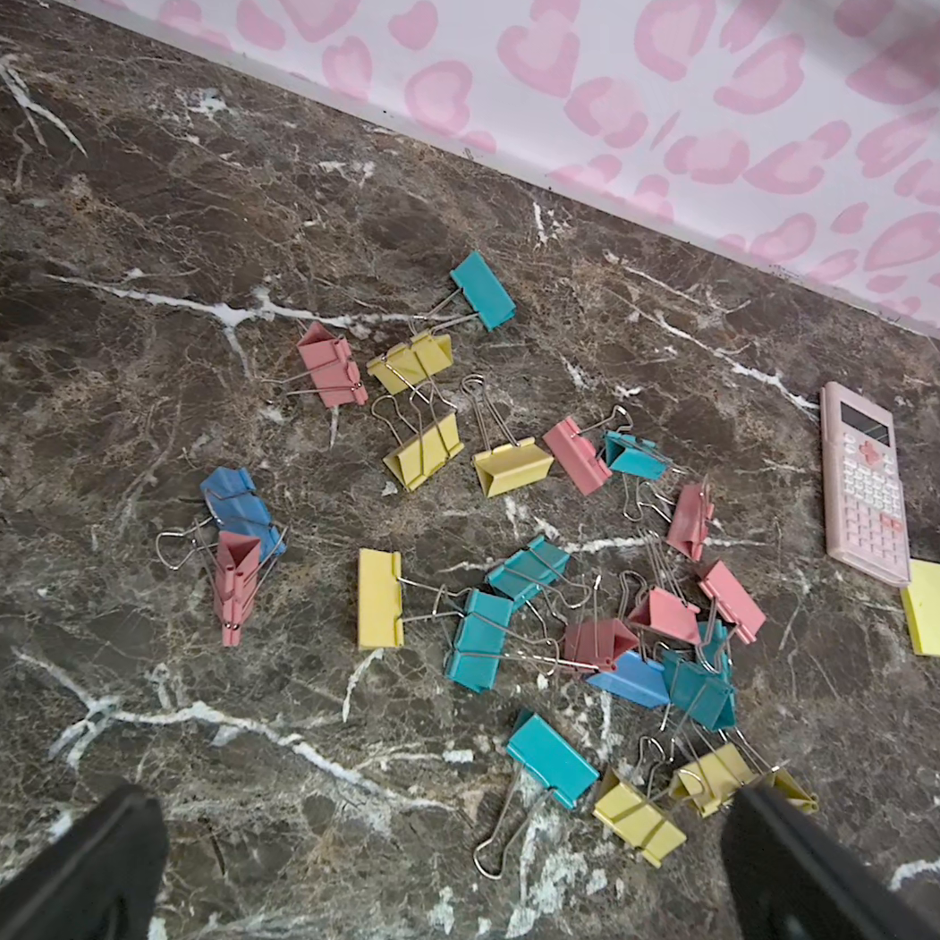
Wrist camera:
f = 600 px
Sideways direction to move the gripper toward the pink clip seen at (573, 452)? Right.
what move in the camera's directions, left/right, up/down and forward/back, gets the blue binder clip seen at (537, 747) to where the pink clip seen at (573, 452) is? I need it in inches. Right by 1.4 inches, then up by 6.4 inches, then forward by 2.9 inches.
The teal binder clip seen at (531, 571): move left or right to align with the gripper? Left.
